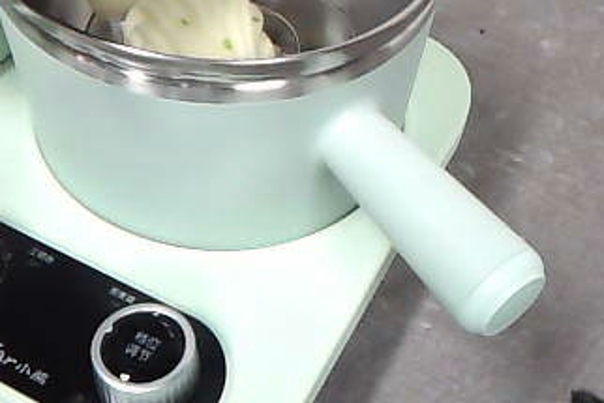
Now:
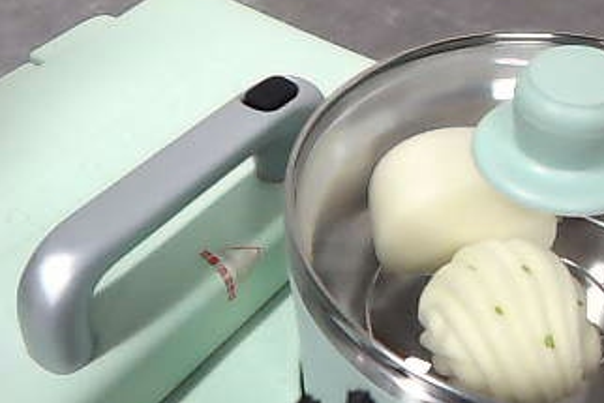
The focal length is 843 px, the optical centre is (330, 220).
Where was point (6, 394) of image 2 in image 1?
out of view
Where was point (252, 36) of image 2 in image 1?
out of view
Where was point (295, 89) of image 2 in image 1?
out of view
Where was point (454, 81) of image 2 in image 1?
out of view
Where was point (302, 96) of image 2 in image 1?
out of view
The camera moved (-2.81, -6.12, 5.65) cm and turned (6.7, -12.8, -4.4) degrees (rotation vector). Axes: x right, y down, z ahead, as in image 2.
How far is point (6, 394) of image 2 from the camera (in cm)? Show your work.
In image 1: out of view, so can't triangulate
Estimated depth ≈ 26.7 cm
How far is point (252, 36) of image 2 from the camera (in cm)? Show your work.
In image 1: out of view, so can't triangulate
Estimated depth ≈ 40.6 cm
